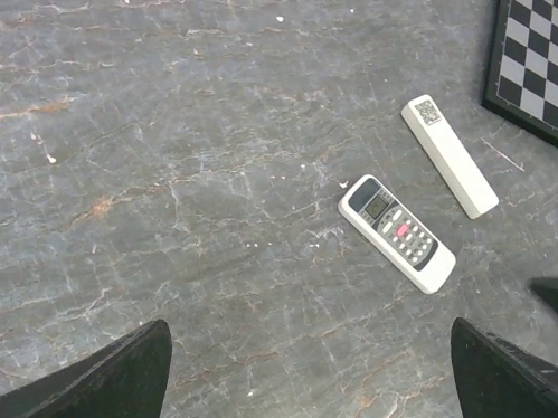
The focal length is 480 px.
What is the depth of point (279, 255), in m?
0.450
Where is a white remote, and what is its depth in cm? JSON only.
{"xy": [372, 209], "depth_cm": 48.2}
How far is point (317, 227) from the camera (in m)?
0.472
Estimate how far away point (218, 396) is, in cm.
39.5
